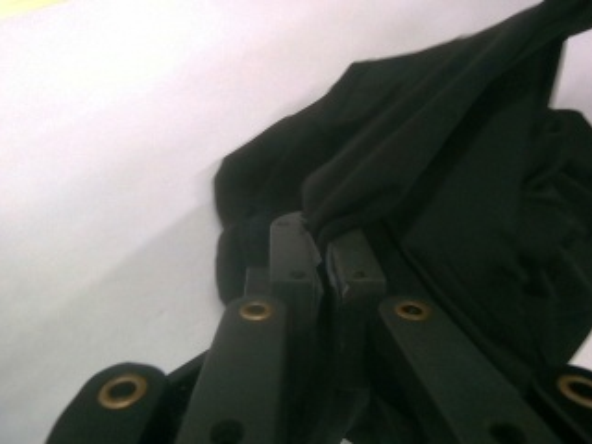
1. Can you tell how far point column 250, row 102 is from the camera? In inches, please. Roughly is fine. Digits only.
11
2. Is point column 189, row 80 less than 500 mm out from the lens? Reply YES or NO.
YES
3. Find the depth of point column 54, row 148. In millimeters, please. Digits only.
227
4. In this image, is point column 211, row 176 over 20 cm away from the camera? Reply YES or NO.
YES
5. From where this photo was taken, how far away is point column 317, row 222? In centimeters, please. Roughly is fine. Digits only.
11
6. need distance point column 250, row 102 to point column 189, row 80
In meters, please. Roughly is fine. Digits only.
0.05
